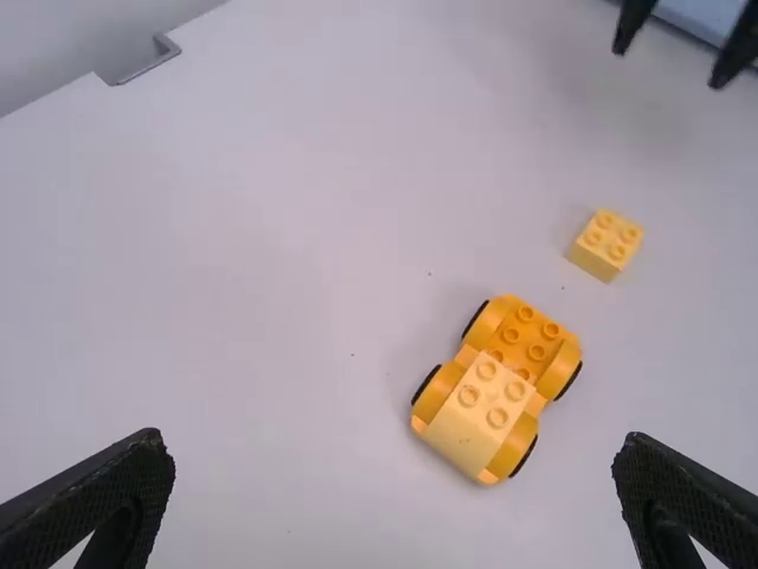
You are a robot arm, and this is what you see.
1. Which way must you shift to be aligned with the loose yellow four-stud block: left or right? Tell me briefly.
Right for the loose yellow four-stud block.
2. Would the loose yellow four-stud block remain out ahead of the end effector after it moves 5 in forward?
yes
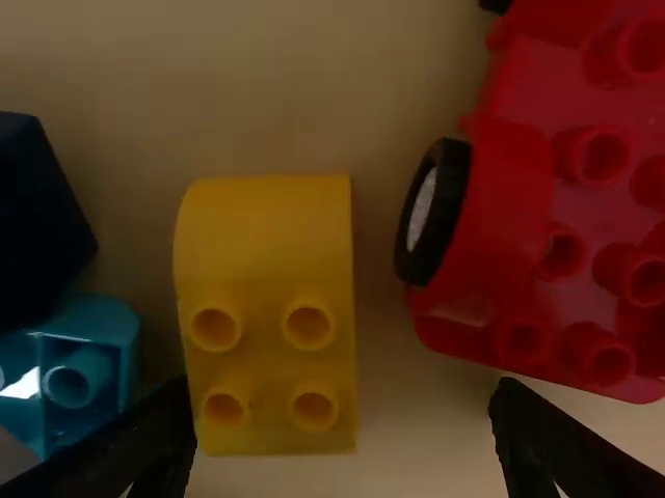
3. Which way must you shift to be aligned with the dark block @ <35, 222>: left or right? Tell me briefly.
Left for the dark block @ <35, 222>.
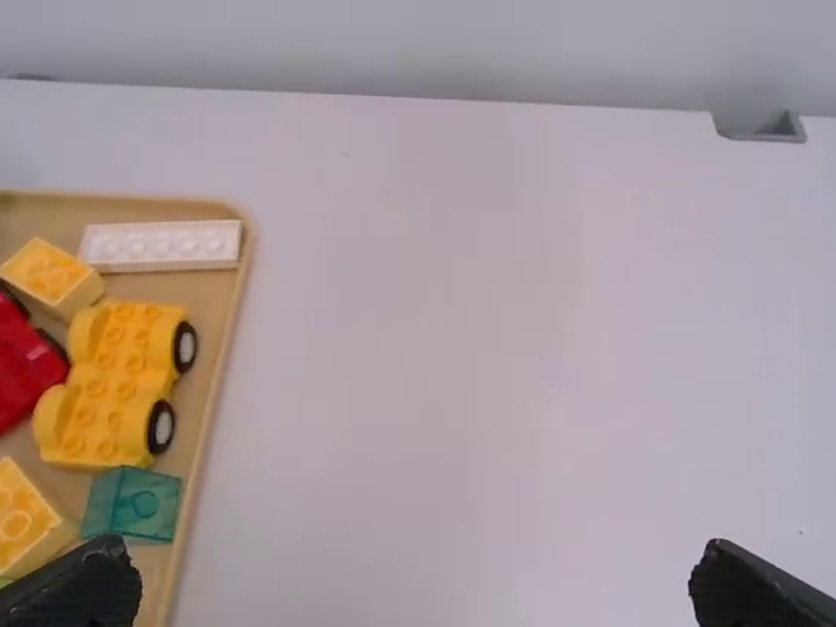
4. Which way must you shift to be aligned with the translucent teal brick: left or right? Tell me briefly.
Left for the translucent teal brick.
